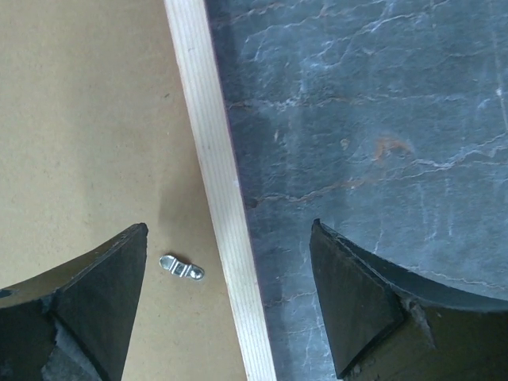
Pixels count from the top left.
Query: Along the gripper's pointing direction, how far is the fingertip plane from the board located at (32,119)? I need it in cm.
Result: 4.5 centimetres
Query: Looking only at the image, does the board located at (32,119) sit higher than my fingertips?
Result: Yes
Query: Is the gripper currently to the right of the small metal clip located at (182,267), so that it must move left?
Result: Yes
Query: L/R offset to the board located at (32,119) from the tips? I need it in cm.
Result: Left by 9.2 centimetres
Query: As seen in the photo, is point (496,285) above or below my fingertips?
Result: Below
